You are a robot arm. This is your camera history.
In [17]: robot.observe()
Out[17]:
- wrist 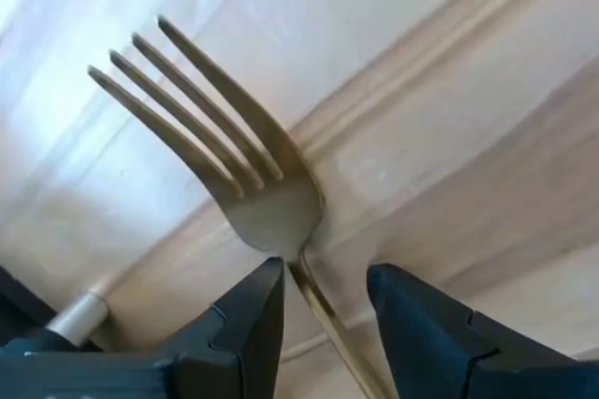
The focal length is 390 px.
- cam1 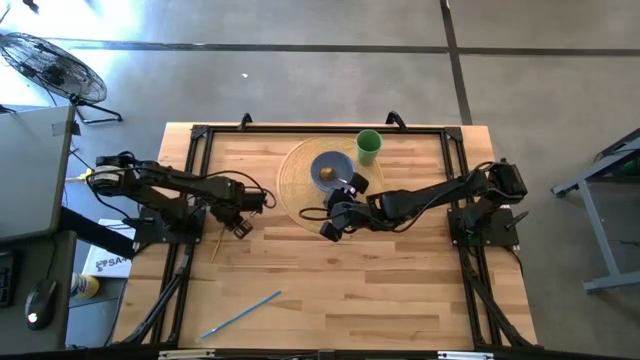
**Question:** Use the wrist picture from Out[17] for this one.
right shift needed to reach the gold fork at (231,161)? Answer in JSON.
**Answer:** {"result": false}

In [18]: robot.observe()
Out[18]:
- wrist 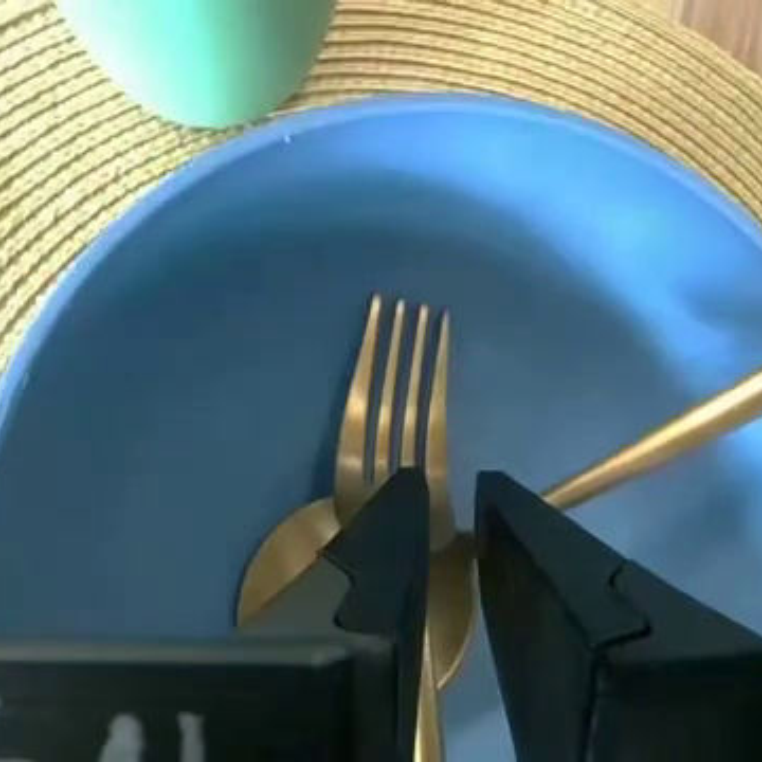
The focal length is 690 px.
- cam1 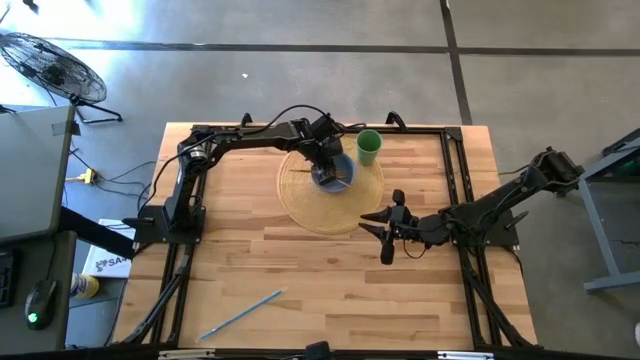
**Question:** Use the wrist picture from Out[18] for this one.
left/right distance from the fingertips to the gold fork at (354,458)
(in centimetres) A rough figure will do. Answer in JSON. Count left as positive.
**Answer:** {"left_cm": 2}

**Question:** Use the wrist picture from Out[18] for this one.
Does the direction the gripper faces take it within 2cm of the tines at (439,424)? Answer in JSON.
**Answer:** {"result": true}

